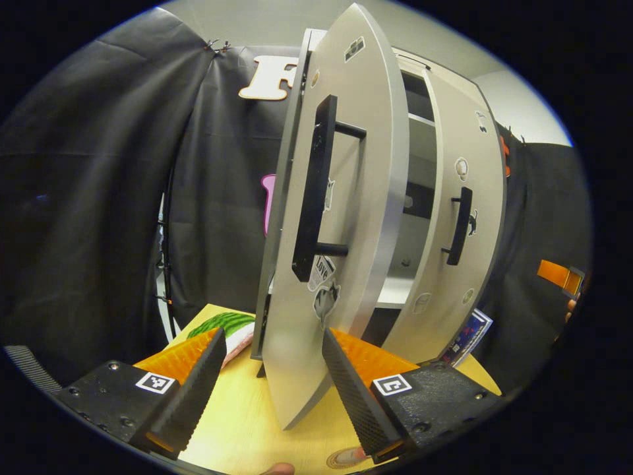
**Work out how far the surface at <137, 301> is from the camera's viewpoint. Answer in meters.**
0.471 m

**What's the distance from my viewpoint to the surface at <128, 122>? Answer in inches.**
12.0 in

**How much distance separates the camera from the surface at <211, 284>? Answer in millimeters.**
742 mm

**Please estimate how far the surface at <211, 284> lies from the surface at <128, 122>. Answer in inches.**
28.7 in

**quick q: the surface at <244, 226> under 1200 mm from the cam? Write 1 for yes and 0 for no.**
1

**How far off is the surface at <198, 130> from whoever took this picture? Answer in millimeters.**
592 mm

